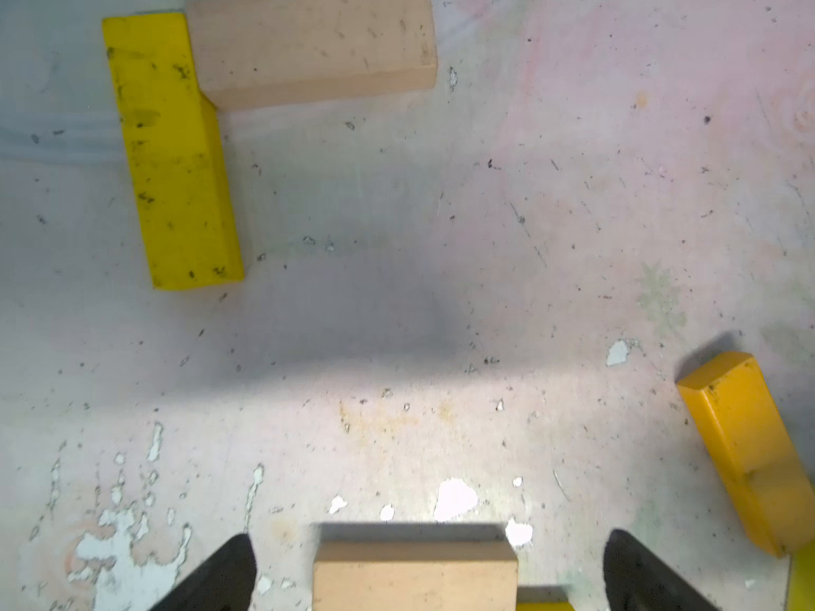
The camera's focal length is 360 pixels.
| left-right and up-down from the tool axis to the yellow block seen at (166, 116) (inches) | left by 3.7; up by 3.8 |
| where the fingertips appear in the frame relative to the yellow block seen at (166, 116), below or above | below |
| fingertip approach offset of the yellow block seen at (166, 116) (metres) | 0.087 |
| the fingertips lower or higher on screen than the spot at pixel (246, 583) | higher |
